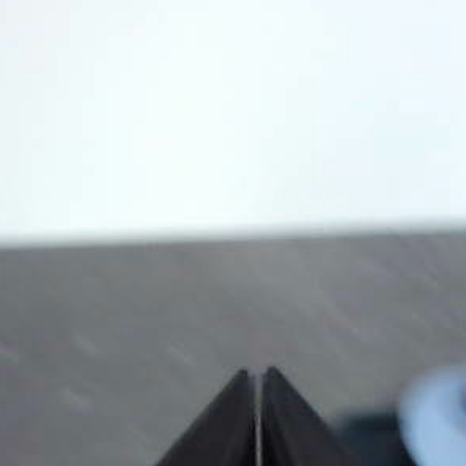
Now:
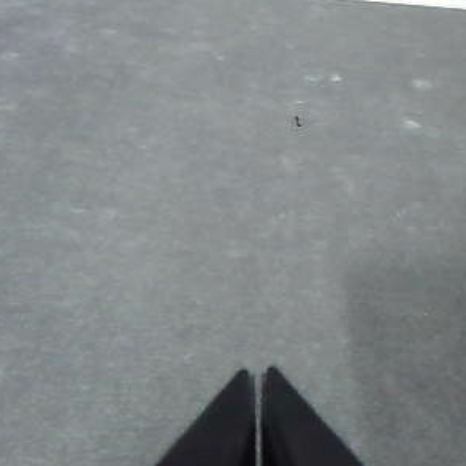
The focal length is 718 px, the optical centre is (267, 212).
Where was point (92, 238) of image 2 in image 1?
out of view
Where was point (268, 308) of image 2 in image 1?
out of view
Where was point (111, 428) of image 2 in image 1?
out of view
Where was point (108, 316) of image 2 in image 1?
out of view
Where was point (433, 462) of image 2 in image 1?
out of view
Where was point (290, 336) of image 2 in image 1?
out of view
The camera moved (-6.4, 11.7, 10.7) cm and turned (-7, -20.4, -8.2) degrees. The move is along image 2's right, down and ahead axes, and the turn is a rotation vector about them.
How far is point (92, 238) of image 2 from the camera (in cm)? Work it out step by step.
Match in image 1: out of view, so can't triangulate
Estimated depth ≈ 35.6 cm
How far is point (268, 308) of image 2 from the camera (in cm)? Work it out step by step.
Match in image 1: out of view, so can't triangulate
Estimated depth ≈ 32.4 cm
